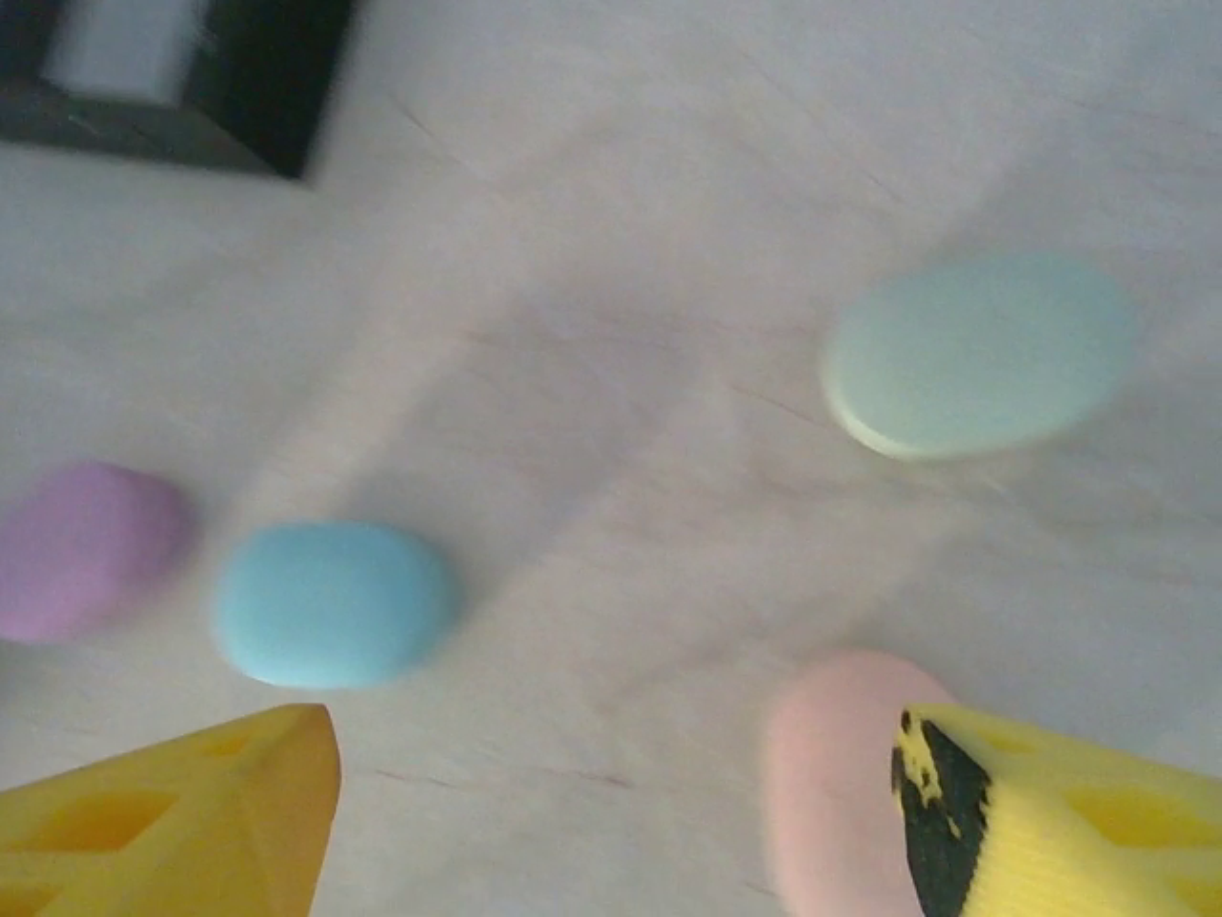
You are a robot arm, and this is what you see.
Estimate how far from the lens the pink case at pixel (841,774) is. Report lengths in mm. 150
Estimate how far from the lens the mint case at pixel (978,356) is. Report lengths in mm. 155
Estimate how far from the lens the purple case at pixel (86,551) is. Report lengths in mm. 202
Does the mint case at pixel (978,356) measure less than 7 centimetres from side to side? Yes.
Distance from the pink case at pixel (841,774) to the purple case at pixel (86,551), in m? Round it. 0.20
